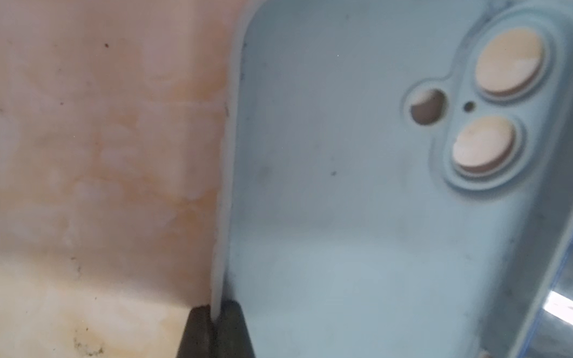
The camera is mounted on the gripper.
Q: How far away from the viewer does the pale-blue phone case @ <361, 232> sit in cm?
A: 10 cm
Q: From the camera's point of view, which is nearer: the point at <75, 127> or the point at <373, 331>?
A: the point at <75, 127>
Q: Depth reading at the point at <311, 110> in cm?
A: 8 cm
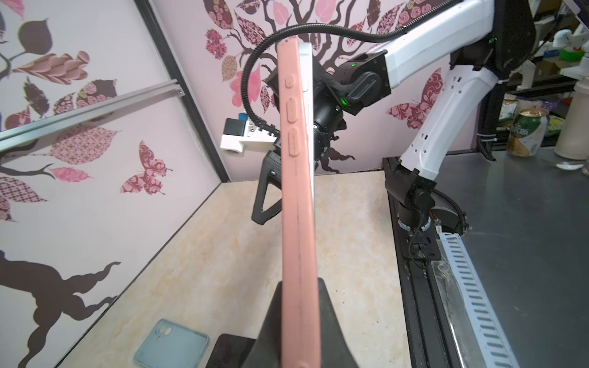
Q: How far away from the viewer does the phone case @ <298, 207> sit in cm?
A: 6 cm
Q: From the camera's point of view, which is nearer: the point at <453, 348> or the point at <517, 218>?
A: the point at <453, 348>
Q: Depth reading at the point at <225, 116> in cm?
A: 86 cm
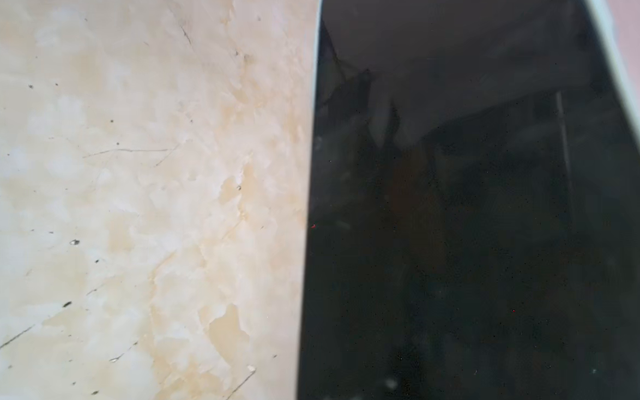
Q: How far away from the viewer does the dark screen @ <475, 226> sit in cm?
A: 7 cm
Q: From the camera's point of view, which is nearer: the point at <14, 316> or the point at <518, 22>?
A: the point at <518, 22>
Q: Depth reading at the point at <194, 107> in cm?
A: 34 cm
